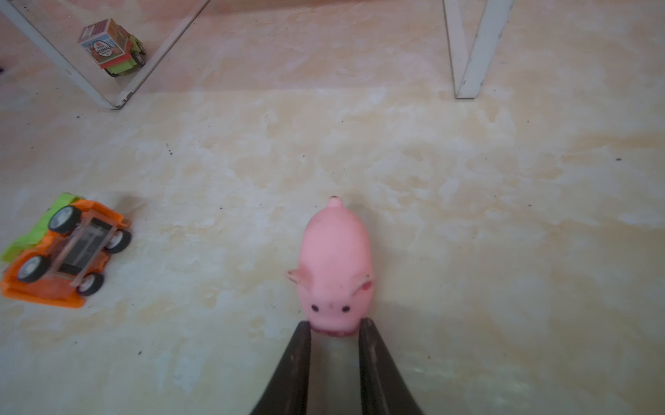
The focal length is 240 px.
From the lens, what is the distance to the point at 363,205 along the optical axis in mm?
129

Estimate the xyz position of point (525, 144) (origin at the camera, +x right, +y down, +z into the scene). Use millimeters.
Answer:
(108, -33, 131)

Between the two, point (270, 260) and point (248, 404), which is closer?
point (248, 404)

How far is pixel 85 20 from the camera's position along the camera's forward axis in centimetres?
32.1

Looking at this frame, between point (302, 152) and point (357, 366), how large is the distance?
111 mm

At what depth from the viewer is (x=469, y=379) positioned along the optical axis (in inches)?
3.56

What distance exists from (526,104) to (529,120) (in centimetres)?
1.4

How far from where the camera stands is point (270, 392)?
0.206 feet

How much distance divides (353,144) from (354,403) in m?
0.120

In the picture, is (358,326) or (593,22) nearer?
(358,326)

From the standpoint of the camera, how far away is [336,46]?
0.203 m

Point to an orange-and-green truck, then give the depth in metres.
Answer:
[61, 251], 0.118 metres

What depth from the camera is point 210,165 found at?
15.9 centimetres

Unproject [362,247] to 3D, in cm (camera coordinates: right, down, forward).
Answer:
(1.2, 1.5, 9.8)

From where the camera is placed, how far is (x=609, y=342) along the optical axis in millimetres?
89

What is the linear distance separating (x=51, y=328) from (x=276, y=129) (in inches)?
6.04

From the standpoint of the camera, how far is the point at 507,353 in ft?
0.302

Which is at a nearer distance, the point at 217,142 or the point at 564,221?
the point at 564,221

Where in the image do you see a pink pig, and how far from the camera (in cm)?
(334,265), 9.1 cm
